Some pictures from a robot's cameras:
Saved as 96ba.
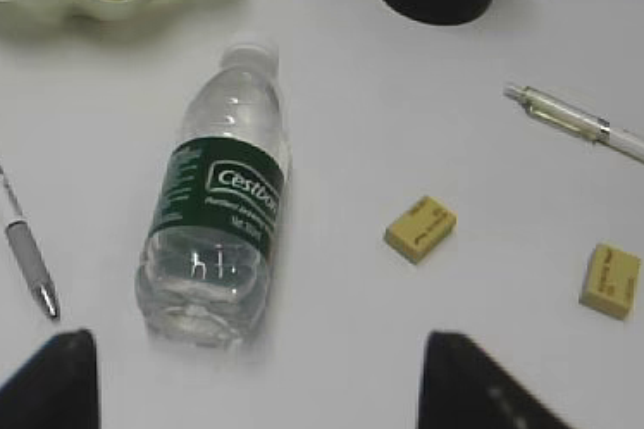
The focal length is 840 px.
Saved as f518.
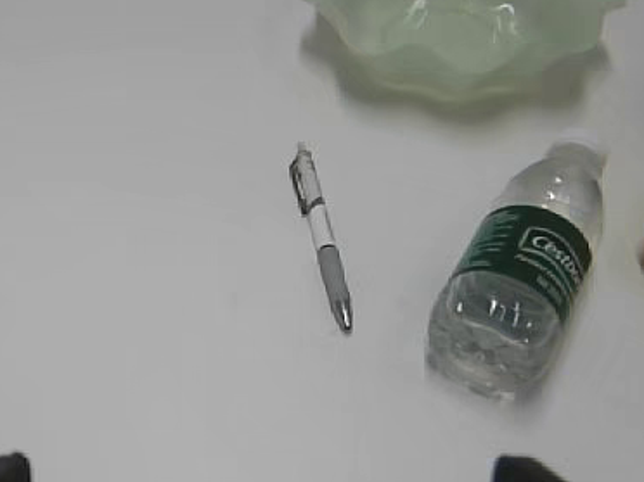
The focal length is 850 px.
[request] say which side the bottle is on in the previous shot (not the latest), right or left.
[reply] left
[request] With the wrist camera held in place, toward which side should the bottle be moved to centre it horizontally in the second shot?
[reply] left
